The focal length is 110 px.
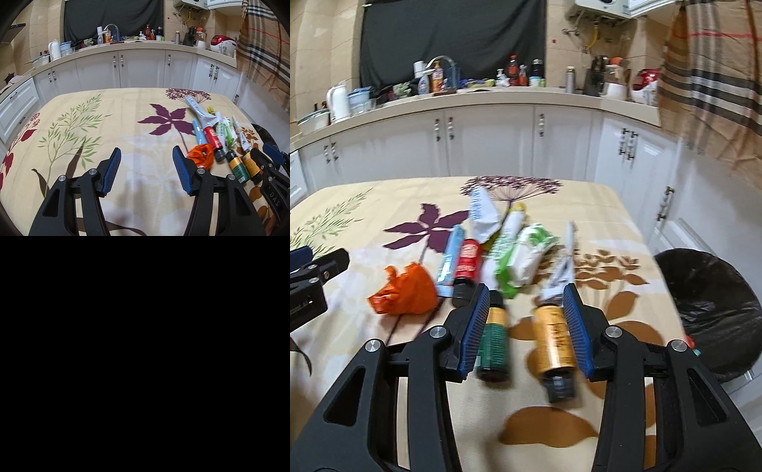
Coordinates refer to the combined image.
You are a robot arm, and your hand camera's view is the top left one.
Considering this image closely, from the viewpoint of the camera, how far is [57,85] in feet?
2.937

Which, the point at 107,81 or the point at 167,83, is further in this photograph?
the point at 167,83

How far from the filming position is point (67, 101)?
33.1 cm

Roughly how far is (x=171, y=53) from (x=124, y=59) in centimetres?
44.1

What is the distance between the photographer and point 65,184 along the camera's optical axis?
54mm

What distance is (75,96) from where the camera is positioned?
1.172 feet

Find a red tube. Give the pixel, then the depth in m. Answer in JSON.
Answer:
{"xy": [213, 137], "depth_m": 0.175}

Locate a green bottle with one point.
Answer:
(239, 167)

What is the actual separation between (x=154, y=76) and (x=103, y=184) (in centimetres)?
109.0

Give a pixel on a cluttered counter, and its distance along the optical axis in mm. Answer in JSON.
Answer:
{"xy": [126, 45], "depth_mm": 787}

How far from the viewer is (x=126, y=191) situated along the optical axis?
0.128 m

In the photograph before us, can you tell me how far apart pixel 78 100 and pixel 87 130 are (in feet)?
0.583

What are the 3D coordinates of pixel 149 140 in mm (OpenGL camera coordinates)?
(4, -34, -200)

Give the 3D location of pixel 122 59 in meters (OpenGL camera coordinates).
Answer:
(-0.216, 0.565, -0.878)

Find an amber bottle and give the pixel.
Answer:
[252,166]

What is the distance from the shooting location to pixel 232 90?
57.9cm

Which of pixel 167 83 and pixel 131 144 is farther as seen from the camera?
pixel 167 83

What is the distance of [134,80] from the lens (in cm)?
103.2

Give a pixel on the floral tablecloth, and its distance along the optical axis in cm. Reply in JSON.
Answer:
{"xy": [112, 137], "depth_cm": 20.3}

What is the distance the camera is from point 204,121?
0.217m

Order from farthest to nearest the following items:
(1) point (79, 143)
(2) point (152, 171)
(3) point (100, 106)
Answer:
(3) point (100, 106)
(1) point (79, 143)
(2) point (152, 171)

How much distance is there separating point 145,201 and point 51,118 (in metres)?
0.343

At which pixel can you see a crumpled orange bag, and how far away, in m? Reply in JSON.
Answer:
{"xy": [201, 155], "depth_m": 0.137}
